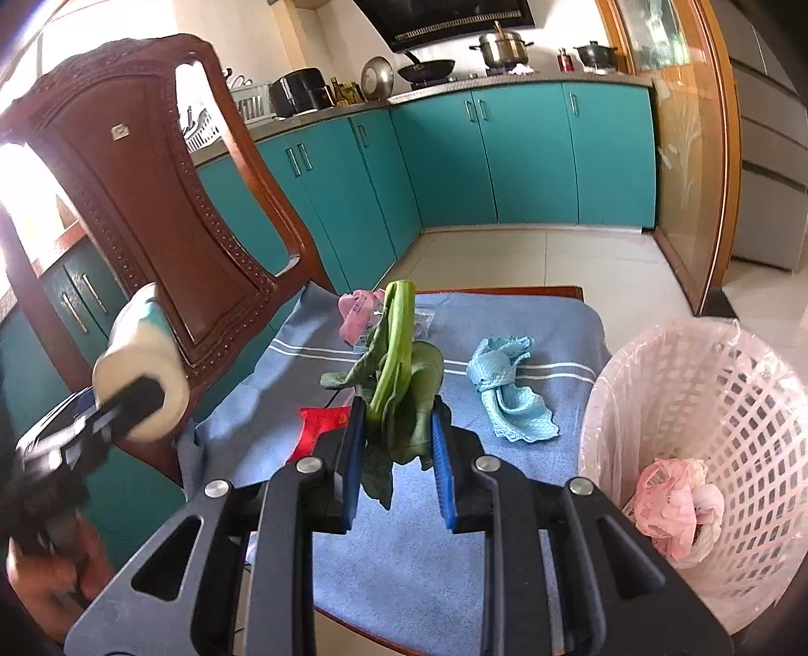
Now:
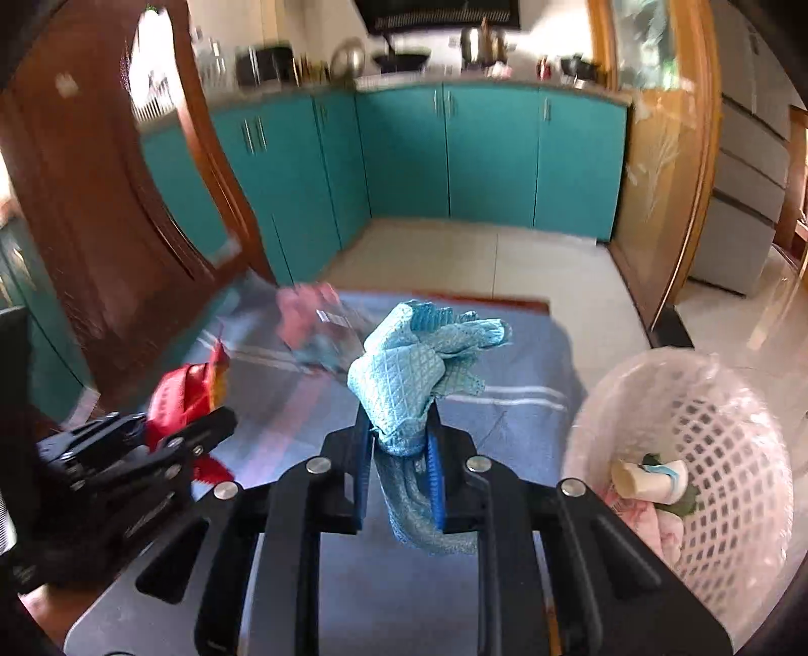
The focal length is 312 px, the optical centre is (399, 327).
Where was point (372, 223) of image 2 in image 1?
[424, 232]
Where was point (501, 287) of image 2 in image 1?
[552, 283]
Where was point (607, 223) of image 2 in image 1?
[650, 210]
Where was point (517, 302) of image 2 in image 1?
[550, 288]
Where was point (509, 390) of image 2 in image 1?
[542, 367]
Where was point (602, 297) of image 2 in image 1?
[651, 286]
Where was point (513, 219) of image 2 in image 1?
[558, 215]
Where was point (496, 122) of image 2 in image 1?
[528, 121]
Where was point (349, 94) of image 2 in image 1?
[384, 109]
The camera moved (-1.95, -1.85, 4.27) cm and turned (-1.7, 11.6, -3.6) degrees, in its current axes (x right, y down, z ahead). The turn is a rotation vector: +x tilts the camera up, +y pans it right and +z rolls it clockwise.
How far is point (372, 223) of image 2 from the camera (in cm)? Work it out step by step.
Same point in image 1: (424, 232)
Lens distortion: small
With the camera's turn undone = (424, 232) rotated by (1.7, -11.6, 3.6) degrees = (367, 221)
Parallax in x = 367 - 372 = -5 px, too small to triangulate
Depth by eye ≈ 157.1 cm
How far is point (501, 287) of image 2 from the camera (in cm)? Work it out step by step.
Same point in image 1: (552, 283)
Lens distortion: too large to triangulate
Depth by eye ≈ 110.6 cm
